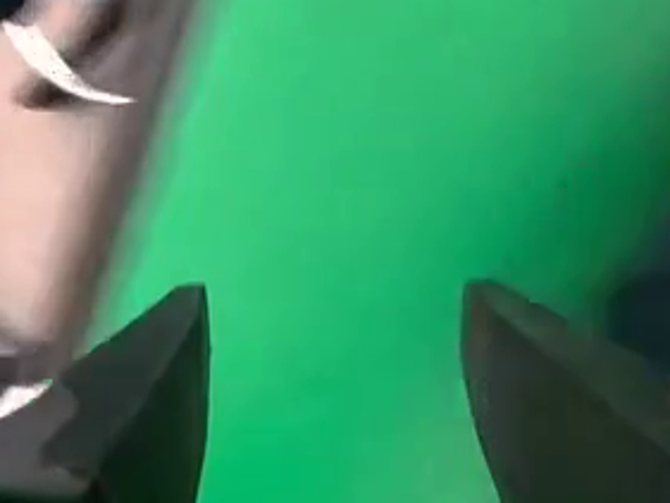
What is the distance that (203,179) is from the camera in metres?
0.221

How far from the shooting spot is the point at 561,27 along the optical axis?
0.186 m

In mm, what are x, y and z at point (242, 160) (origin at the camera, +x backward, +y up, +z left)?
(-217, 26, 27)

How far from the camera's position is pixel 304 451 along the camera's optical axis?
0.713 ft

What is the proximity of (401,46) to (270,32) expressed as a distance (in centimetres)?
3.8

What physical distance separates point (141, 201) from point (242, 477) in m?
0.086

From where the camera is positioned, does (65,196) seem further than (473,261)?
Yes

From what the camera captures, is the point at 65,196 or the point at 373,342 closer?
the point at 373,342

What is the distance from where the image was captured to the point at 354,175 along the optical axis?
20.6 cm

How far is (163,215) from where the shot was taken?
227 mm

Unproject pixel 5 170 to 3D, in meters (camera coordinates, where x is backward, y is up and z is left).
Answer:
(-1.115, 0.121, 0.495)

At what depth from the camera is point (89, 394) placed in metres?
0.068

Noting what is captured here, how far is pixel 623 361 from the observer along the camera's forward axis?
82 millimetres

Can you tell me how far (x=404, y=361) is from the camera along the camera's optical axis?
205mm

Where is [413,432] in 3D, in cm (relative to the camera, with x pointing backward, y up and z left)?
(-20.6, -4.6, -2.0)

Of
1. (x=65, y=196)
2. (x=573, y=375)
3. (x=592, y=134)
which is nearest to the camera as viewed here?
(x=573, y=375)

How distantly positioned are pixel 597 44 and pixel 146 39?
12.6 cm

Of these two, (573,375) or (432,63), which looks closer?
(573,375)

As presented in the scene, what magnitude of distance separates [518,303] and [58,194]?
1078 mm

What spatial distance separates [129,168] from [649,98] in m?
0.142

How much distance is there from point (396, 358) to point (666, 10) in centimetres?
10.5

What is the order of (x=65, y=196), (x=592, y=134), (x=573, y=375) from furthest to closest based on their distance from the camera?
(x=65, y=196)
(x=592, y=134)
(x=573, y=375)

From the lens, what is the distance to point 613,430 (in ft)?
0.240
